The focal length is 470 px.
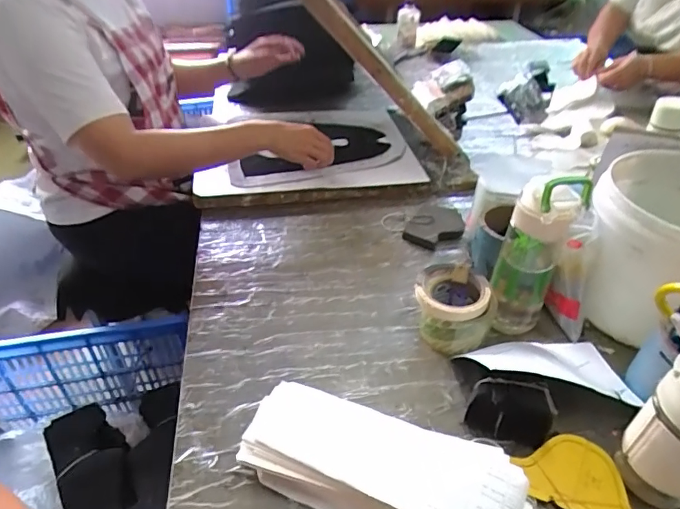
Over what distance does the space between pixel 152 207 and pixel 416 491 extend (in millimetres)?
725

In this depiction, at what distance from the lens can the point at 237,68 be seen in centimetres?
105.7

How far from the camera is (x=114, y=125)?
28.16 inches

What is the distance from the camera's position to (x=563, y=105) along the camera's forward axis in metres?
1.199

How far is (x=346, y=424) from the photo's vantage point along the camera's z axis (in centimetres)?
49.7

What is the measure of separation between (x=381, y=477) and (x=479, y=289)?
0.911ft

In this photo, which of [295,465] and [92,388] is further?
[92,388]

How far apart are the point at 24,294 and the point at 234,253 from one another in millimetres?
1262

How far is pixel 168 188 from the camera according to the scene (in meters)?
0.966

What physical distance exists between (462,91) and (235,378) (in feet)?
2.150

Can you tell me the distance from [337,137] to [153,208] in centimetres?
41.0

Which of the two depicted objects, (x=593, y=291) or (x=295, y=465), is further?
(x=593, y=291)

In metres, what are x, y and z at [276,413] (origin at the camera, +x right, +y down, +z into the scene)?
(-0.069, 0.173, 0.516)

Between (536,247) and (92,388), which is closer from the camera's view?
(536,247)

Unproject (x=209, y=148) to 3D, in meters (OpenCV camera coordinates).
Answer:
(-0.217, -0.176, 0.786)

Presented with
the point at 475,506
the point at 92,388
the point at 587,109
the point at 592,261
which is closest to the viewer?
the point at 475,506

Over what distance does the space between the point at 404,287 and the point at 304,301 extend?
15.0 cm

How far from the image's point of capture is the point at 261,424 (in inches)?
19.86

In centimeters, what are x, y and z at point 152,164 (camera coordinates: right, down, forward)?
(-30.7, -14.8, 77.6)

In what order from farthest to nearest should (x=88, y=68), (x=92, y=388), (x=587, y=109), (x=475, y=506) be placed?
(x=587, y=109)
(x=92, y=388)
(x=88, y=68)
(x=475, y=506)

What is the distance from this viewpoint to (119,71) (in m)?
0.774

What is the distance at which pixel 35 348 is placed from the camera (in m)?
0.844

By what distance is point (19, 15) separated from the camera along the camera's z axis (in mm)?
636
